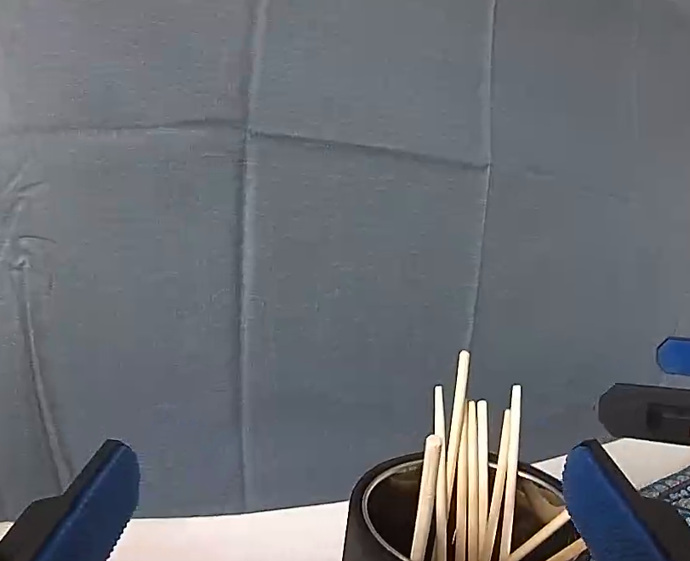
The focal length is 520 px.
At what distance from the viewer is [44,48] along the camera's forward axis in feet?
0.952

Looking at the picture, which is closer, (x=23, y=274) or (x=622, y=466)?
(x=23, y=274)

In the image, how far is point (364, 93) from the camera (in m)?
0.381

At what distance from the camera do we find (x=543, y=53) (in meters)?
0.436

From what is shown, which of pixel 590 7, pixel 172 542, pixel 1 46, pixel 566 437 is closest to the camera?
pixel 1 46

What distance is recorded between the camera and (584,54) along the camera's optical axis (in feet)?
1.491

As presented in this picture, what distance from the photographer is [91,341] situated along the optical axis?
34.2cm

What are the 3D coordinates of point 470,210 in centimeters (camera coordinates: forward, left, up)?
(43.4, -10.7, 6.0)

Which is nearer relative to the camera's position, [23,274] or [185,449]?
[23,274]

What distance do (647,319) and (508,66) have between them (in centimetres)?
35.2

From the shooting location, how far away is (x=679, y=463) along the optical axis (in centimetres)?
56.1

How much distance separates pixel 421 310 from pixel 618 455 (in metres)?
0.379

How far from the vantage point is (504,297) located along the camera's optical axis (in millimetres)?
465

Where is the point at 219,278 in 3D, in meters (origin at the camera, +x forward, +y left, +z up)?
(0.367, 0.090, 0.002)

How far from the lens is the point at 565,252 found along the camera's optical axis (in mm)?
483

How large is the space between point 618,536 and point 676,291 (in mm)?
625

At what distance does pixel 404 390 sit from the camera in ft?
1.458

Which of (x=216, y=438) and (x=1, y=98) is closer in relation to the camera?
(x=1, y=98)

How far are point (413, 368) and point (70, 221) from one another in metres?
0.299

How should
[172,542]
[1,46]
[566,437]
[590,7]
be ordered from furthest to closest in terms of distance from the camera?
[566,437], [590,7], [172,542], [1,46]

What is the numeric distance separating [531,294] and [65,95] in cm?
42.9

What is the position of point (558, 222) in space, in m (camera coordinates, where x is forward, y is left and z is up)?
(0.474, -0.206, 0.057)

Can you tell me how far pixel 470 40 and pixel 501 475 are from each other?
34.8cm
